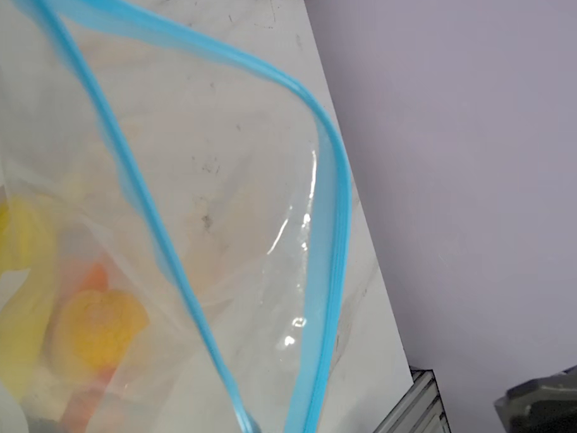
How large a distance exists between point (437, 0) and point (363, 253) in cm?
39.2

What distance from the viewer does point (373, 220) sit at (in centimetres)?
80.2

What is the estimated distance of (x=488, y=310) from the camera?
711 millimetres

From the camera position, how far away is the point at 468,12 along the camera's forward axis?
67.0cm

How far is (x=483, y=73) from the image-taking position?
2.195 ft

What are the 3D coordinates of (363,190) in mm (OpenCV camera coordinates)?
(137, -44, 806)

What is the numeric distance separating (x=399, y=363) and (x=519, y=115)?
1.335ft

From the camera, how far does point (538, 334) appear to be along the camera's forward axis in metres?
0.675

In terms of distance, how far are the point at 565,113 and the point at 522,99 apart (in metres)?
0.057

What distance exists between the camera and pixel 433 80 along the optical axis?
71.2cm

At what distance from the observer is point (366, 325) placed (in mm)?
675

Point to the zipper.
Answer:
(339,255)

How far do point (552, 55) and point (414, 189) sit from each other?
0.851 feet

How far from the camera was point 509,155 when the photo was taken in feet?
2.180

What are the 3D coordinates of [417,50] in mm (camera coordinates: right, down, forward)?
(209, -255, 720)
